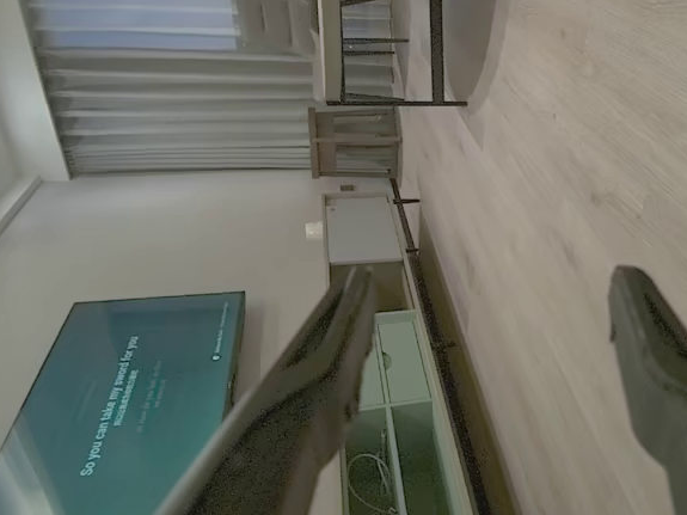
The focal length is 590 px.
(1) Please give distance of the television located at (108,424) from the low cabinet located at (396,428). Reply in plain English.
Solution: Close to 1.17 m.
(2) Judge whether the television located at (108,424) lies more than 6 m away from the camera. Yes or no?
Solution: no
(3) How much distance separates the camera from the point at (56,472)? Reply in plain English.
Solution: I'd say 2.40 m.
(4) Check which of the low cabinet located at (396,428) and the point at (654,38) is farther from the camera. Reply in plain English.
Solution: That's the low cabinet located at (396,428).
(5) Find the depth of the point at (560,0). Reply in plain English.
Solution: 1.04 m or so.
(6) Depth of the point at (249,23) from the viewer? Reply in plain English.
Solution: That's 3.60 m.
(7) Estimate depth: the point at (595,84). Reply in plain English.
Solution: 0.93 m from the camera.
